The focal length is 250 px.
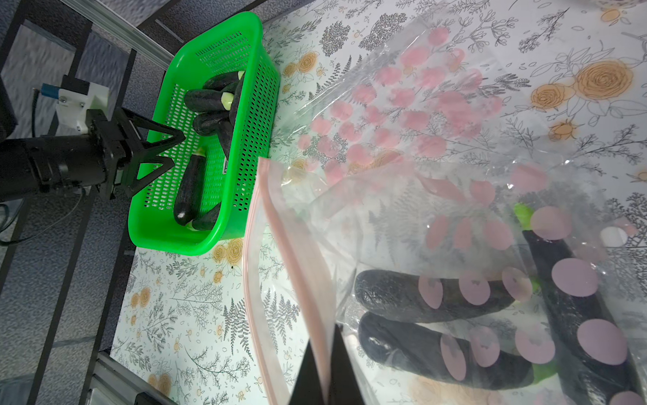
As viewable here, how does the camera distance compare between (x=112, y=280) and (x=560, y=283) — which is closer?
(x=560, y=283)

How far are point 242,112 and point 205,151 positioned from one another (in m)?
0.234

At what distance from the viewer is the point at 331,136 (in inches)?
15.18

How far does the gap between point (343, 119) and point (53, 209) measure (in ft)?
2.081

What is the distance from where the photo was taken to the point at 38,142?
249mm

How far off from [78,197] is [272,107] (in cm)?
49.9

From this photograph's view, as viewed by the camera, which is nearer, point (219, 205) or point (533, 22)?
point (533, 22)

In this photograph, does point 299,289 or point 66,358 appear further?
point 66,358

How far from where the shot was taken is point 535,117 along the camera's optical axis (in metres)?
0.260

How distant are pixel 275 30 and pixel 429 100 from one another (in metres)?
0.377

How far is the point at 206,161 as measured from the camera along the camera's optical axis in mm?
526

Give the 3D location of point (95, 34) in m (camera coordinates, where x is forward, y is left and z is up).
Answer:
(0.579, 0.545, 0.374)

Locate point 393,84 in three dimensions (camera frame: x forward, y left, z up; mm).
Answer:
(351, -101, 158)

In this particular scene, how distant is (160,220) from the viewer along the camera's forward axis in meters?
0.461

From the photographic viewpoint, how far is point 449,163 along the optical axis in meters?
0.289

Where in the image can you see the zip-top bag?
[442,189]

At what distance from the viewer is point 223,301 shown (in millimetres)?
418

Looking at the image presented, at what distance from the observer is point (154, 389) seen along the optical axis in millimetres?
453
